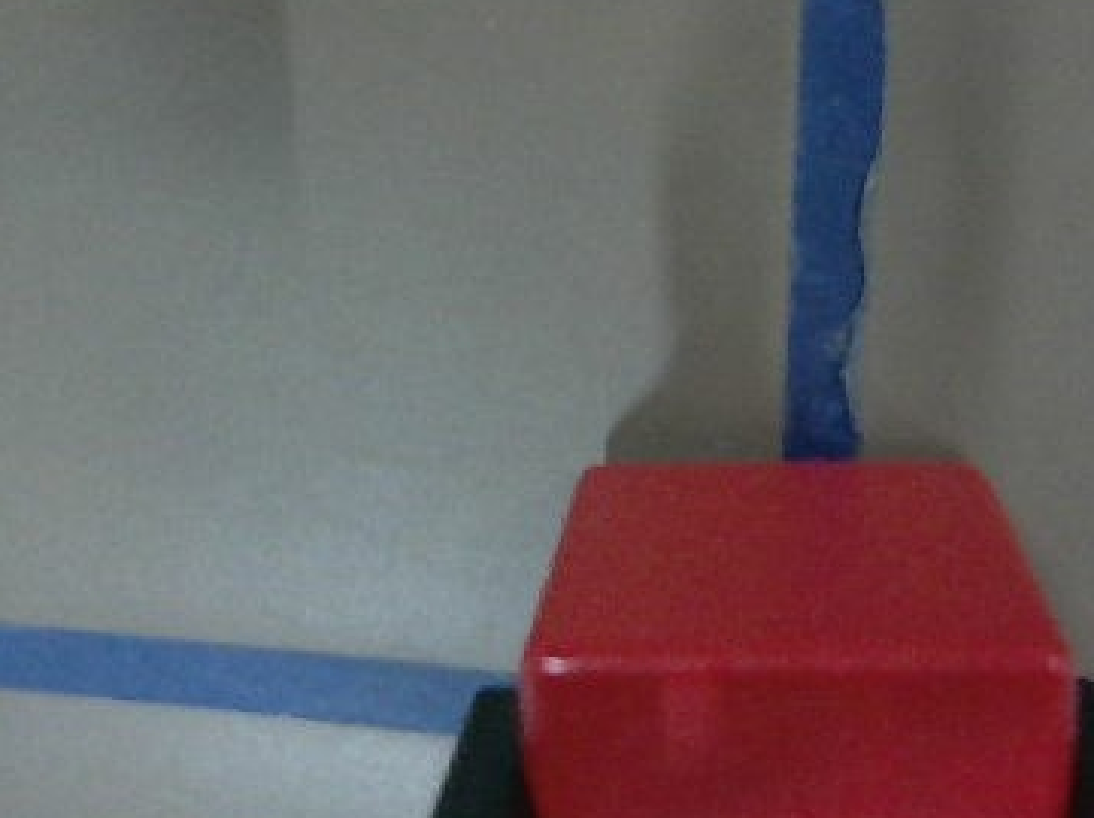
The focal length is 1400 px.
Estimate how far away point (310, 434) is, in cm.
18.1
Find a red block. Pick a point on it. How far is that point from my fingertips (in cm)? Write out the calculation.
Where the fingertips would meet: pixel (782, 768), depth ~ 16.0 cm
Red block: pixel (801, 677), depth ~ 12.6 cm
Forward = object depth - fingertip depth = 12.6 - 16.0 = -3.4 cm
Right of the fingertips ~ -0.1 cm
Down from the fingertips ~ -2.1 cm
Total distance = sqrt(forward**2 + right**2 + down**2) = sqrt((-3.4)**2 + (-0.1)**2 + (-2.1)**2) = 4.0 cm
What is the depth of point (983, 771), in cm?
12.8
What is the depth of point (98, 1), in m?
0.173
